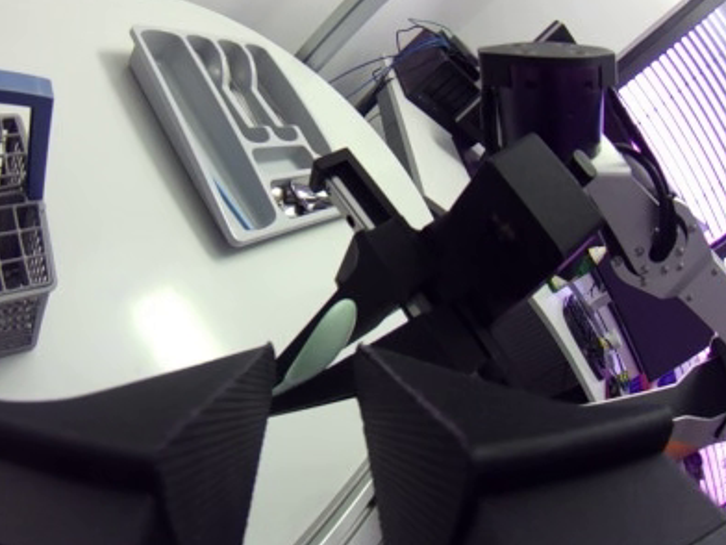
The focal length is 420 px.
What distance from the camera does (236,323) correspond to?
0.425 m

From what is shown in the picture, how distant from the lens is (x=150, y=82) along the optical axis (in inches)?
17.98

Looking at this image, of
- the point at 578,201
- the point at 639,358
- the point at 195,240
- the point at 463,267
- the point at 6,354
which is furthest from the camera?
the point at 639,358

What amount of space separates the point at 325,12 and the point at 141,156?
97.4 centimetres

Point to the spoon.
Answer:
[319,338]

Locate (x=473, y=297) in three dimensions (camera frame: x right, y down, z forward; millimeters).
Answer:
(44, 10, 162)

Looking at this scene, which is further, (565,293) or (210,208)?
(565,293)

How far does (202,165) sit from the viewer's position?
0.438 metres

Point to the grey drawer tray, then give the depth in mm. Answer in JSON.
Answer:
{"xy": [225, 121], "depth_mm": 506}

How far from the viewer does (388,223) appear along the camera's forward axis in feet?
0.556

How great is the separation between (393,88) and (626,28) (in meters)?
1.418

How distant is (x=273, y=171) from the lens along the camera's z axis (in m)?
0.578

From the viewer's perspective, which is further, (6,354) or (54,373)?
(54,373)

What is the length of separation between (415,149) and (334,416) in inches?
31.90

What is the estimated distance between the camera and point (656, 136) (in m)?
1.807

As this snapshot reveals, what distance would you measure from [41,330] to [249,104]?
49.3 centimetres

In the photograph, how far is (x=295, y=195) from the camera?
1.857 feet

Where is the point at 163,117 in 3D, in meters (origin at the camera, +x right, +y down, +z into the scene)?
(-0.251, -0.197, 0.464)

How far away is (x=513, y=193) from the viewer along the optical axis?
0.413 feet
